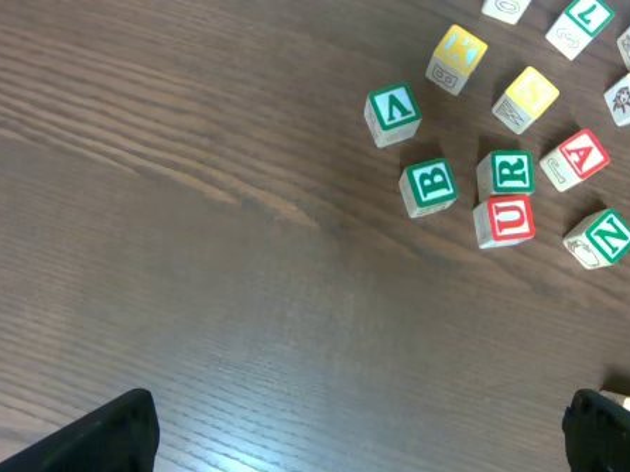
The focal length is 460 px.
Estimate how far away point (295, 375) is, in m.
0.314
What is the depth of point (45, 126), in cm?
32.7
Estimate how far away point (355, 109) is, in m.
0.345
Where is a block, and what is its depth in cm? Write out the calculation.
Pixel: (529, 98)
Endpoints: (509, 86), (538, 115)
Size in the image = √((538 - 509)² + (115 - 86)²) = 41 px
Real size ≈ 2.9 cm
Depth = focal length · real size / size in the image = 460 · 2.9 / 41 = 32.5 cm
